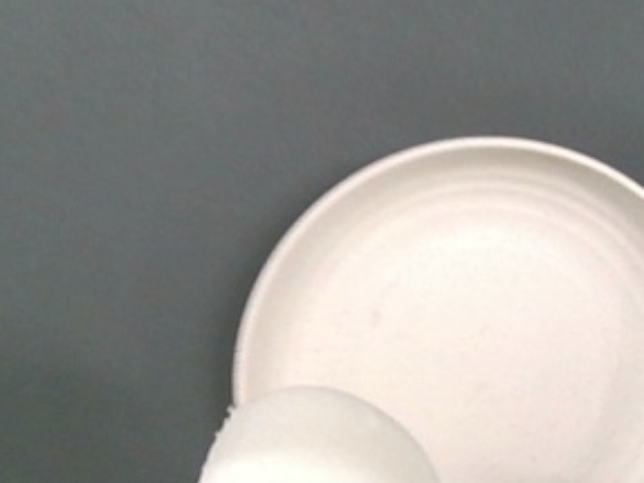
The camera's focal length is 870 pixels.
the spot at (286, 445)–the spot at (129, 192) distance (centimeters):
25.7
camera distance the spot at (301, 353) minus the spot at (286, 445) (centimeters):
22.1
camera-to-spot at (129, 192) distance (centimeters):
37.1
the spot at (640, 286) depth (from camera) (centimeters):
33.8
